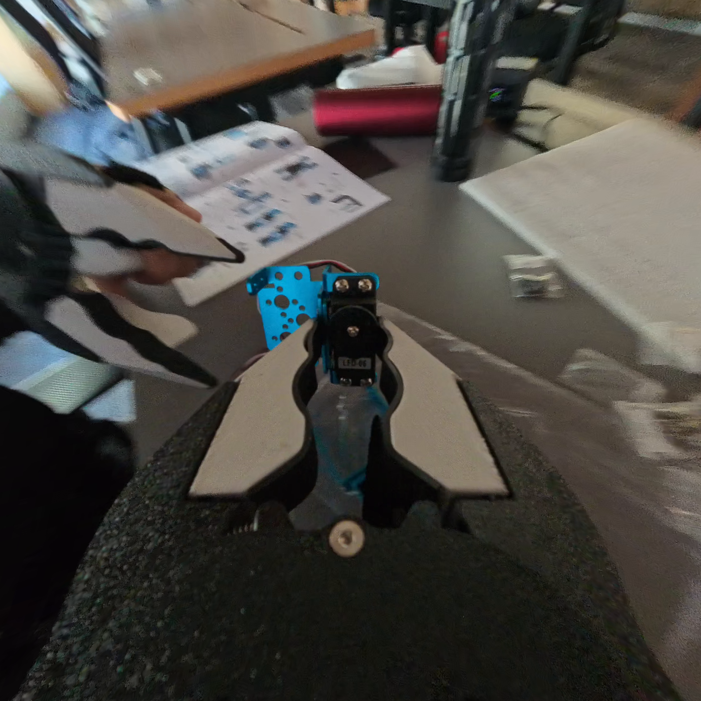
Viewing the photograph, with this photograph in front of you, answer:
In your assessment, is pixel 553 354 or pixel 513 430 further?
pixel 553 354

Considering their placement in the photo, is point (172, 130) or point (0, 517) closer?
point (0, 517)

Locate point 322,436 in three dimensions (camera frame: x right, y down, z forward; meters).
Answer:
(-0.023, 0.069, 0.235)

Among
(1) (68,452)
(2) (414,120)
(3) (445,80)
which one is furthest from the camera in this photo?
(2) (414,120)

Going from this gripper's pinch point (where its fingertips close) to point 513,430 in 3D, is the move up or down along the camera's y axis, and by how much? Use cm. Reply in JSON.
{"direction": "down", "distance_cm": 3.6}

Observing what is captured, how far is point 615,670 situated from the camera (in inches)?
1.51

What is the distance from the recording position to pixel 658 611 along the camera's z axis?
0.534 feet

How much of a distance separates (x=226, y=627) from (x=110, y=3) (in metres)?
5.256

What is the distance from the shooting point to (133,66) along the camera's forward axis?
90.7cm

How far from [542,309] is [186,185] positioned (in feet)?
1.692

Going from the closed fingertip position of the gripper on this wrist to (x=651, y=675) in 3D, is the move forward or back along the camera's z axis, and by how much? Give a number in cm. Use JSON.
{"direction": "back", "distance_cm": 11.2}

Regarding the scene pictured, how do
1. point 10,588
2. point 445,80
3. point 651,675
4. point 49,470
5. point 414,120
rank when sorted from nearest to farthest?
point 651,675
point 10,588
point 49,470
point 445,80
point 414,120

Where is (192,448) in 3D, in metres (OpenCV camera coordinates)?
(-0.039, 0.024, 0.072)

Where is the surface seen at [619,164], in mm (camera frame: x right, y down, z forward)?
(339, -235, 371)

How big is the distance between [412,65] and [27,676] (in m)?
0.795

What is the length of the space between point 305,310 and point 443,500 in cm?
11.3

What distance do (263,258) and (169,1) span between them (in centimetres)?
217.2

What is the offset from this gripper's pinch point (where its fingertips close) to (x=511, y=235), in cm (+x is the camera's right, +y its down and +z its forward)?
(18.3, -11.5, 18.1)

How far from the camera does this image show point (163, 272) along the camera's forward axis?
21.1 cm

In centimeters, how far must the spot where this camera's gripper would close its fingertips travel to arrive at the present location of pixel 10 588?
29.7

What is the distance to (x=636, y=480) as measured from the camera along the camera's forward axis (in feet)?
0.643

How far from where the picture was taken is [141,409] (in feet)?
0.869

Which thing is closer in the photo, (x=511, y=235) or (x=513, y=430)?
(x=513, y=430)

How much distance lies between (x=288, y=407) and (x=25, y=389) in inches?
22.68

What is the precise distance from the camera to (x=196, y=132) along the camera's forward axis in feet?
2.921

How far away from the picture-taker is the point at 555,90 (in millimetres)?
507

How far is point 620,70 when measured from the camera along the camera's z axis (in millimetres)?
2226
